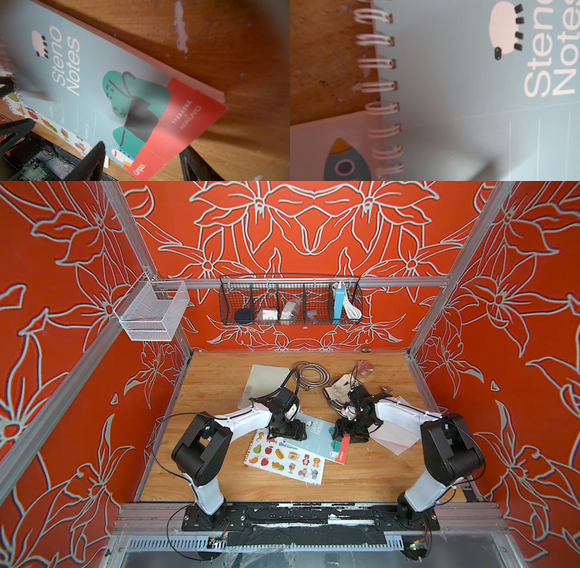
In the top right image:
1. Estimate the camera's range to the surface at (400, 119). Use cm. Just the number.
9.7
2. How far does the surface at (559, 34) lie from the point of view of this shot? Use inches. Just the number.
4.4
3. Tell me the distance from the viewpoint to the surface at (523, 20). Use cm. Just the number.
10.5
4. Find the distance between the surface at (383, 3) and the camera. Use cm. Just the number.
9.1
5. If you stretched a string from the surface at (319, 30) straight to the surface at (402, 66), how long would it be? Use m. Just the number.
0.035
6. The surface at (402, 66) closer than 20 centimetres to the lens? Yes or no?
yes
